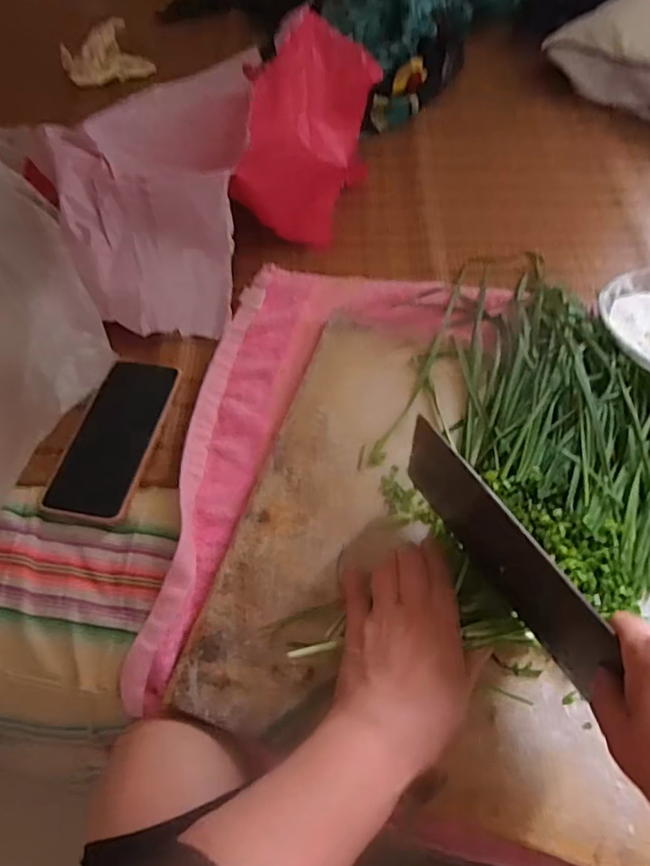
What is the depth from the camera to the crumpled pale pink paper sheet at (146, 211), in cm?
61.6
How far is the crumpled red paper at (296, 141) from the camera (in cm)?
63.5
